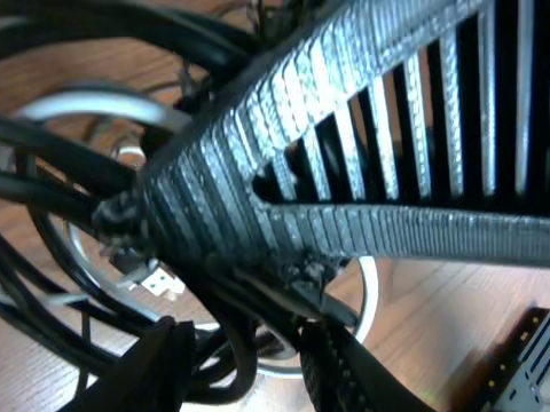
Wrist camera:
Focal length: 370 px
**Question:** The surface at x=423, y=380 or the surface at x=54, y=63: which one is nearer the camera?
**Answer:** The surface at x=54, y=63

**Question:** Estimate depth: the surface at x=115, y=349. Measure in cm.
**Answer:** About 25.8 cm

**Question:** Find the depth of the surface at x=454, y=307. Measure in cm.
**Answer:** About 45.5 cm

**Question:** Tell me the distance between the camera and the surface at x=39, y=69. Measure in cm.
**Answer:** About 24.8 cm

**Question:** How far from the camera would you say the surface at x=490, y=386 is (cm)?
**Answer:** About 46.4 cm

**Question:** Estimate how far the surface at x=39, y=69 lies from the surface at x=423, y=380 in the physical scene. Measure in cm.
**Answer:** About 46.7 cm

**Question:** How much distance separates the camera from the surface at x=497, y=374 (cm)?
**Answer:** About 47.3 cm

